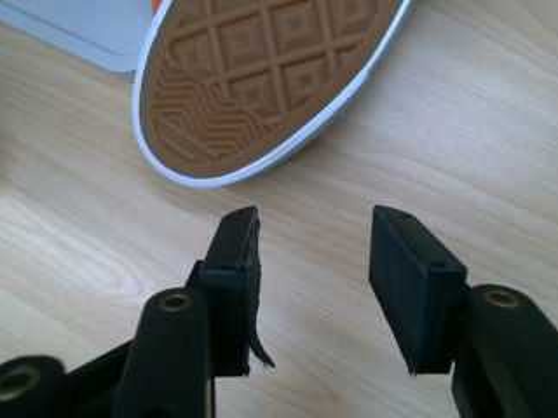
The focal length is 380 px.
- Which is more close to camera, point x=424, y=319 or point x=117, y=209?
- Comparing how far point x=424, y=319 and point x=117, y=209 are from the camera, the nearer is point x=424, y=319.
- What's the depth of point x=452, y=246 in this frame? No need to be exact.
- The depth of point x=452, y=246 is 0.19 m.
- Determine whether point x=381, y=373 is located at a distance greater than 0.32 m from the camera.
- No
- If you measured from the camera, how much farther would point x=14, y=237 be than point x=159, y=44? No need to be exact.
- The extra depth of point x=14, y=237 over point x=159, y=44 is 0.05 m.
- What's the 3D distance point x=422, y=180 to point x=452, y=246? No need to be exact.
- In the real scene, point x=422, y=180 and point x=452, y=246 are separated by 0.04 m, point to point.
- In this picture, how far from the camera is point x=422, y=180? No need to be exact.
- In camera coordinates, point x=422, y=180 has a depth of 0.20 m.
